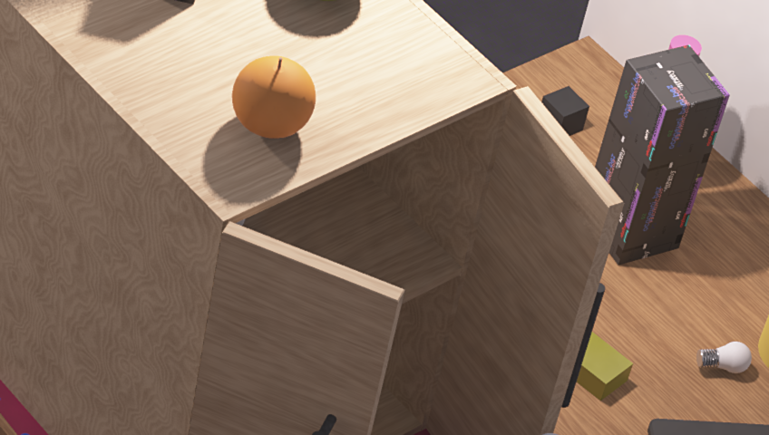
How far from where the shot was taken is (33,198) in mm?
2219

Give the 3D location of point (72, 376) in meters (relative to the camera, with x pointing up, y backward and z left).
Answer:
(-0.132, -2.285, 0.258)

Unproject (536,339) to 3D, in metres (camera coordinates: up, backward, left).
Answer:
(-0.098, -2.220, -0.122)

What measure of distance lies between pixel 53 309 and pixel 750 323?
0.70 meters

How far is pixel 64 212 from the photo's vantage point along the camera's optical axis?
7.169 ft

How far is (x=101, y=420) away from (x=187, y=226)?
0.976 feet

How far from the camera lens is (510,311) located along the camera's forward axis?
88.38 inches

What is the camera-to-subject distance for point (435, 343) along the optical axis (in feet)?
7.75

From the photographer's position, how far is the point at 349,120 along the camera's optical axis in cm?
209.3

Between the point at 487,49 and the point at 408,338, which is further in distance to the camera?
the point at 487,49

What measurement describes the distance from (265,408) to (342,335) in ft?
0.38

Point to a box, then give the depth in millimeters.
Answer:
[659, 148], 2512 millimeters

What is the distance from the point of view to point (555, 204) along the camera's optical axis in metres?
2.14

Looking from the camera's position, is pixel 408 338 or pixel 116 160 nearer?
pixel 116 160

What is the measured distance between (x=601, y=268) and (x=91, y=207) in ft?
1.31

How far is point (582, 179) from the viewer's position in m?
2.09

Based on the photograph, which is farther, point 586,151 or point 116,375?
point 586,151

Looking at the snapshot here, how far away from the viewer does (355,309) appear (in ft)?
6.53
